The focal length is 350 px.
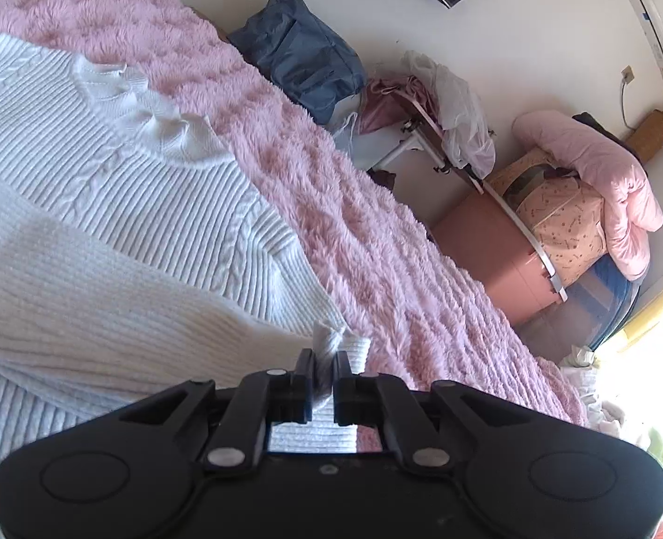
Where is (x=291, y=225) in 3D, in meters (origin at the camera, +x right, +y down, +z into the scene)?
(-0.034, -0.037, 0.296)

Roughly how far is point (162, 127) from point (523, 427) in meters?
0.270

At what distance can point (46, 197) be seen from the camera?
0.122 metres

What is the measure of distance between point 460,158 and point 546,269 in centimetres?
52.9

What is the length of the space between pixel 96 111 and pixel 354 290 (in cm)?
24.7

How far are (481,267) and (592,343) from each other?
0.612m

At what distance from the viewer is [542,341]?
51.57 inches

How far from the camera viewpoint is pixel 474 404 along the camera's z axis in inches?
3.23

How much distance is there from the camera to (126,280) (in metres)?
0.138

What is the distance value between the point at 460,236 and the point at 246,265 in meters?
1.395

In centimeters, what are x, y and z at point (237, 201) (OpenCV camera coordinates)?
(-6.7, -4.9, 24.0)

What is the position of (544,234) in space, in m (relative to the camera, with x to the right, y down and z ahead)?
(0.792, -0.132, 1.118)

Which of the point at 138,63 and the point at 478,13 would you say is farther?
the point at 478,13

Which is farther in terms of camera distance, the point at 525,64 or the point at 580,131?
the point at 525,64

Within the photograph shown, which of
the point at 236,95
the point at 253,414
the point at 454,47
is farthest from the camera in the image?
the point at 454,47

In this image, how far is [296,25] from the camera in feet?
3.304

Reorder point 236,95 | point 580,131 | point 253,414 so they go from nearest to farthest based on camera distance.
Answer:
point 253,414 → point 236,95 → point 580,131

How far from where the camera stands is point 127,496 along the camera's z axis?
42mm

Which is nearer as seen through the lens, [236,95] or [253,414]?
[253,414]

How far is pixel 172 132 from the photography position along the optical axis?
22.7cm

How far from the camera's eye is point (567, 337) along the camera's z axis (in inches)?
48.44

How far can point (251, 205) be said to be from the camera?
249 mm

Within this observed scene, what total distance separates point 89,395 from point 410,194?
5.235 ft
